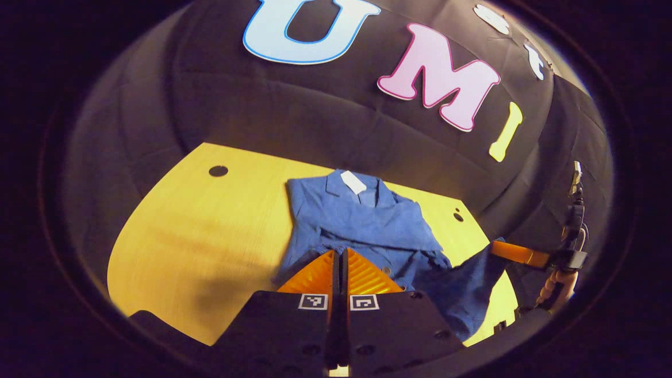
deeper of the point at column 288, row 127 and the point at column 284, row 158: the point at column 284, row 158
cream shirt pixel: not visible
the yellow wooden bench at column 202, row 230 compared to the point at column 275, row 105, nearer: the yellow wooden bench at column 202, row 230
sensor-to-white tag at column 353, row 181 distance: 22.4 in
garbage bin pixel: not visible
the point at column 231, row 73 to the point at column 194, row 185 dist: 13.9 in
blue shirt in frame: yes
